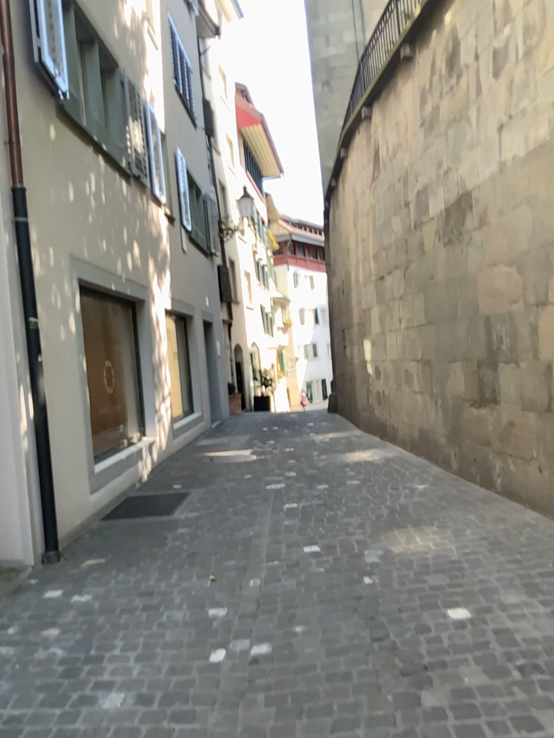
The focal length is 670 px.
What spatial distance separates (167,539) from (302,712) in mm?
2533

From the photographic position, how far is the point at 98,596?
12.3 feet

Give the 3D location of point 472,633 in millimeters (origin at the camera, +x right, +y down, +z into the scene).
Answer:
(826, 1117, 2858)

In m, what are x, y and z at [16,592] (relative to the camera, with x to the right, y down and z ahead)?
(-1.51, 1.30, 3.91)

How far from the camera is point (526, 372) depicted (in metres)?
4.52

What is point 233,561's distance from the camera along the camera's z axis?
4.19 m

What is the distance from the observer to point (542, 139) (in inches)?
162

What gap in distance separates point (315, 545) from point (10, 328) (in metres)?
2.45

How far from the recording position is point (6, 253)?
4.41m

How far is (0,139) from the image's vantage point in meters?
4.43

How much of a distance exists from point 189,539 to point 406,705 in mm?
2614

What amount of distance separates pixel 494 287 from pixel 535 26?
1.69 m

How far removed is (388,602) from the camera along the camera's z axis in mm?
3291

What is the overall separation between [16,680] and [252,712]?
103cm

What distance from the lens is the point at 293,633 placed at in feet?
10.0

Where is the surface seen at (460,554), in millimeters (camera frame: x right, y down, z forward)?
(1046, 1063, 3857)

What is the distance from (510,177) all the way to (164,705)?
12.6 ft

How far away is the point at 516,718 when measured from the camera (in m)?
2.24
